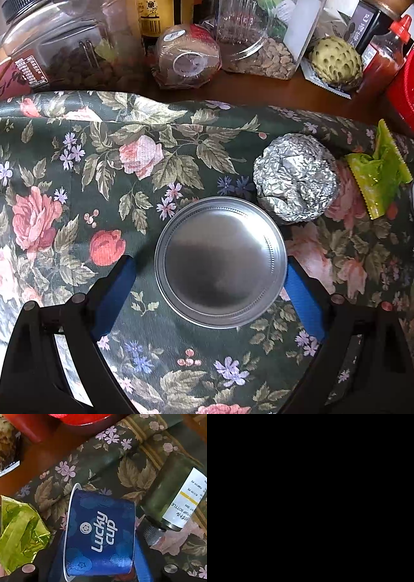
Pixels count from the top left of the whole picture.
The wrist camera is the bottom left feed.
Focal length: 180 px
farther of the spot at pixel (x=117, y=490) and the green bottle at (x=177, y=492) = spot at pixel (x=117, y=490)
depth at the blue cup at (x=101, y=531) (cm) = 10.7
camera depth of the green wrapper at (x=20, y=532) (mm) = 171
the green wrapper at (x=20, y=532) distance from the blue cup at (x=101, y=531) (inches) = 4.3
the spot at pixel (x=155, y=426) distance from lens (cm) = 17.0
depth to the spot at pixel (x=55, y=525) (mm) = 182
